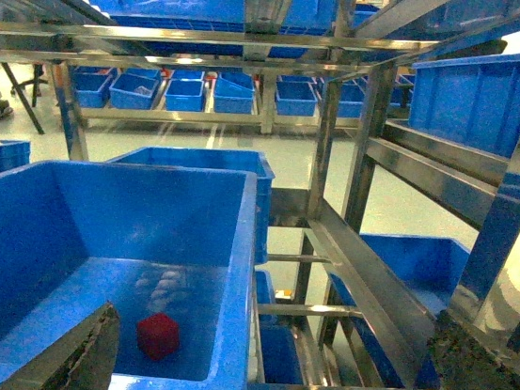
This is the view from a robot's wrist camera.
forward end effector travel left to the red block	23.5 cm.
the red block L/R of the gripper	Left.
